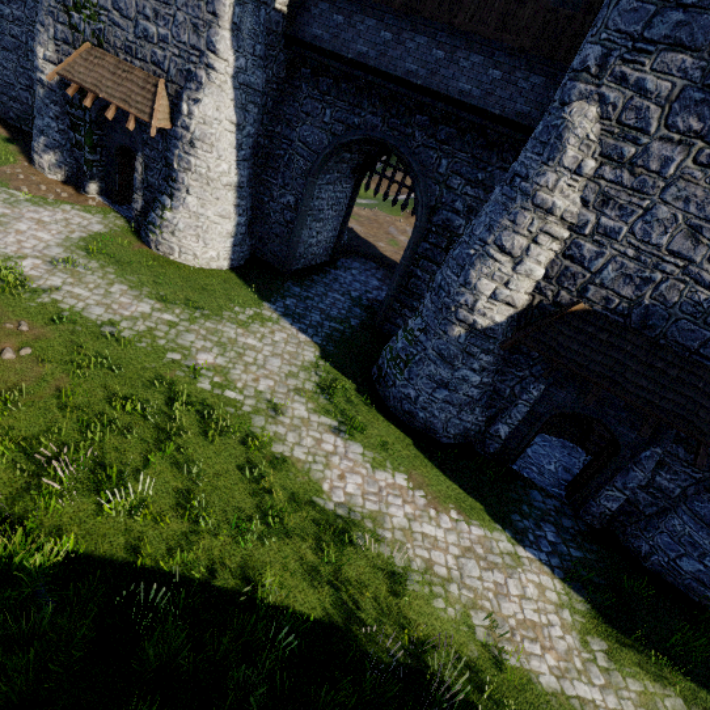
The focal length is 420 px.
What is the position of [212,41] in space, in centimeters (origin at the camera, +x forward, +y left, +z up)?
(1312, 455, 998)

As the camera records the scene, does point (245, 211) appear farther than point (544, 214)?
Yes

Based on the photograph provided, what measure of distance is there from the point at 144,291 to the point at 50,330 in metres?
3.51

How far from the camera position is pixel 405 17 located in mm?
12888

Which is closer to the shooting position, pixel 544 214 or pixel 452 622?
pixel 452 622

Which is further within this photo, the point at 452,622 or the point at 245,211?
the point at 245,211

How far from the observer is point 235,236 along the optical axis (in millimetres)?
17088

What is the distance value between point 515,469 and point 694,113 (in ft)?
31.7

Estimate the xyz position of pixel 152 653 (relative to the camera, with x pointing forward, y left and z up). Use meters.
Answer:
(5.95, 2.95, -4.32)

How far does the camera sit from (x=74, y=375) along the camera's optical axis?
10056 millimetres

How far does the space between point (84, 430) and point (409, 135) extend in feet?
43.4

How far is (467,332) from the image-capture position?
11.8 meters

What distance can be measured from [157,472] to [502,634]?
25.4ft

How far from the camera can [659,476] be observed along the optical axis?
11284mm

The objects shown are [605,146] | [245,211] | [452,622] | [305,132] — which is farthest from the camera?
[245,211]

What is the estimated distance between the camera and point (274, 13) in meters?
14.0

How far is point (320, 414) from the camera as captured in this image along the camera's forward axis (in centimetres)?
1207

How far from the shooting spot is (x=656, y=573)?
11141 millimetres

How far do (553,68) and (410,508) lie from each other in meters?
12.3

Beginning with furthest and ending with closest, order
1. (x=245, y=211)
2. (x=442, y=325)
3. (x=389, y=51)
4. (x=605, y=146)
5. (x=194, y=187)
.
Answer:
(x=245, y=211), (x=194, y=187), (x=389, y=51), (x=442, y=325), (x=605, y=146)

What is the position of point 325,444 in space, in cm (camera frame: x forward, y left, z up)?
(1118, 82, -241)

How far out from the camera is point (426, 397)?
12.7 m

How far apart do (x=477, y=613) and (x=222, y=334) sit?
1028 cm
